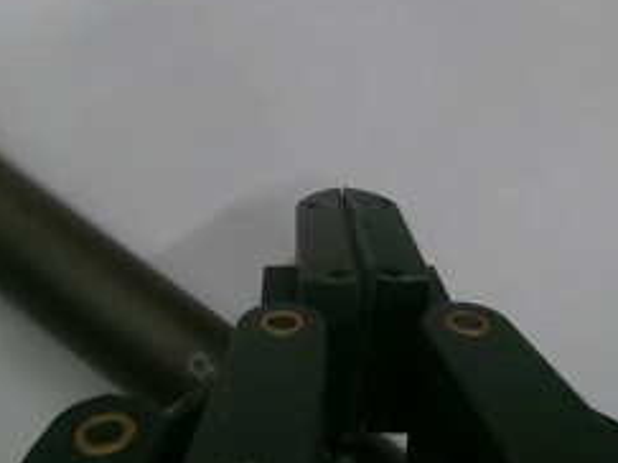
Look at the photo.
1. Find the depth of the point at (69, 227). In inches, please. Answer in JSON.
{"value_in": 3.4}
2. Verify: the point at (375, 337) has smaller depth from the camera than the point at (222, 62). Answer in JSON.
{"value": true}
3. Depth estimate for the point at (573, 367), please. In inches, please. Answer in JSON.
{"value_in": 4.7}
4. Please compare the point at (362, 248) and the point at (6, 64) and say which is nearer to the camera. Answer in JSON.
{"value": "point at (362, 248)"}
5. What's the range from the camera to the point at (230, 304), in inches? Answer in JSON.
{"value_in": 4.0}
6. Q: distance between the point at (222, 62) and the point at (362, 248), in inches? Answer in JSON.
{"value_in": 2.5}
7. What distance is there between the point at (375, 337) and the point at (230, 304), in inches? Answer in JSON.
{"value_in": 1.2}
